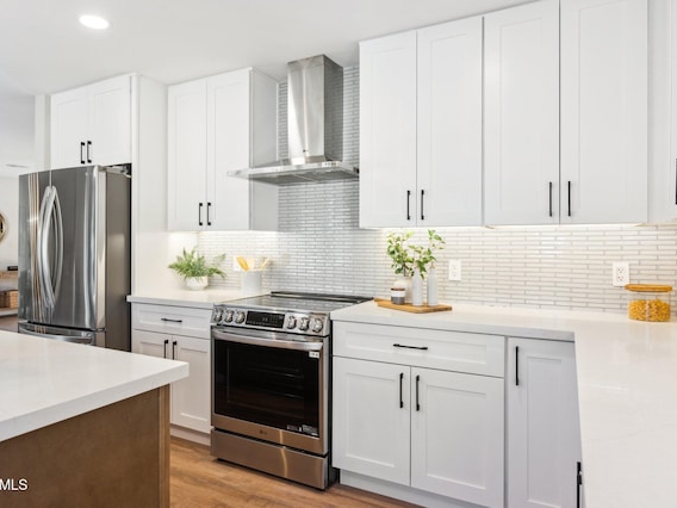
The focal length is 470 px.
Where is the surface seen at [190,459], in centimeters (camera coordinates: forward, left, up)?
(284, 91, -126)

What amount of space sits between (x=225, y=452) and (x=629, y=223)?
2484 millimetres

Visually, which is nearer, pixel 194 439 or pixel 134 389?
pixel 134 389

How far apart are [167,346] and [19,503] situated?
2.08m

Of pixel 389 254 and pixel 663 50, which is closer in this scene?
pixel 663 50

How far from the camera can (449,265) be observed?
2.85m

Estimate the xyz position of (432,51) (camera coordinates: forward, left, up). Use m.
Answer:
(2.59, -0.51, 1.11)

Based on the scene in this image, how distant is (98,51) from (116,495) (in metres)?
2.70

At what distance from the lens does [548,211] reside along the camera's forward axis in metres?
2.33

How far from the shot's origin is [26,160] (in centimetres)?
690

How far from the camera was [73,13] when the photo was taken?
7.98 ft

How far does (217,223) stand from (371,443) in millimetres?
1826

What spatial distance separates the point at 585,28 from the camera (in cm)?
227

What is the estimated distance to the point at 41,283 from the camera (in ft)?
10.7

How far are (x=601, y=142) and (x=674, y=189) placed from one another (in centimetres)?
63

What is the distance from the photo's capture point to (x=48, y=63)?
310 centimetres

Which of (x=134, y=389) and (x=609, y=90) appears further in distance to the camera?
(x=609, y=90)

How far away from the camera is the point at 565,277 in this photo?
2.58m

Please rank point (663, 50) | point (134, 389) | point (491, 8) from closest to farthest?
point (134, 389), point (663, 50), point (491, 8)

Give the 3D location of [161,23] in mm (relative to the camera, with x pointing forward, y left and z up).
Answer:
(2556, 980, 1275)

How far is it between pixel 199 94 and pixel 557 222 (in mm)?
2565

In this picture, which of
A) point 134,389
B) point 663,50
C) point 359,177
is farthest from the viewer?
point 359,177

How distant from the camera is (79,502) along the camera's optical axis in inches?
46.5
